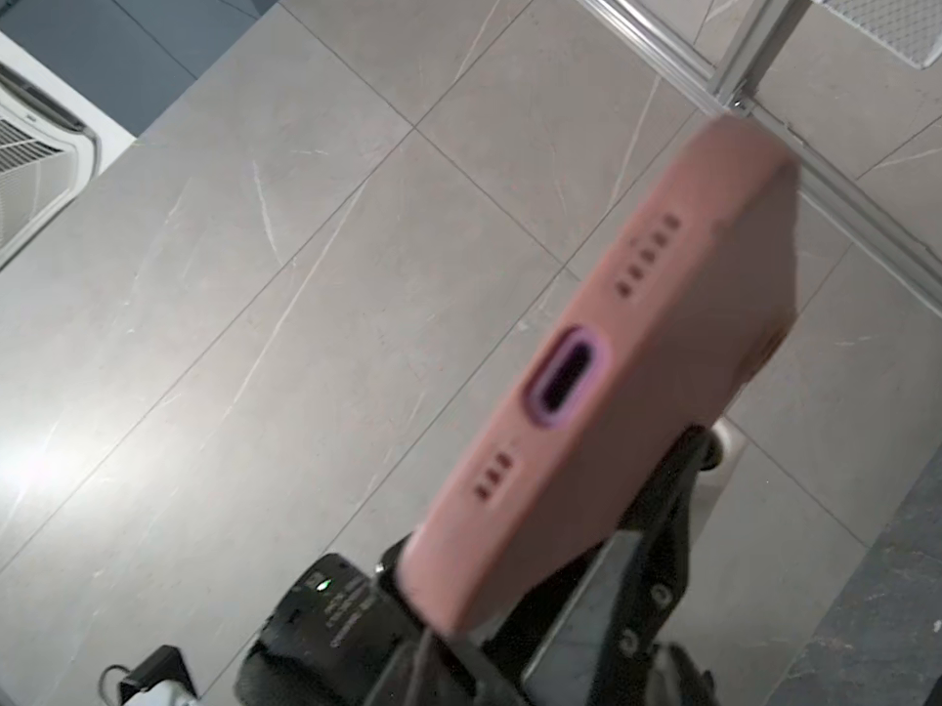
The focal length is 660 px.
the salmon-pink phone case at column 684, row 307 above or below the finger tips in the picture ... Above.
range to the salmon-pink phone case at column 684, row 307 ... 7.6 cm.
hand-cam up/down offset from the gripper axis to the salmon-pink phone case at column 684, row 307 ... 5.2 cm up.
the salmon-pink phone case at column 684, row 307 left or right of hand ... Right.
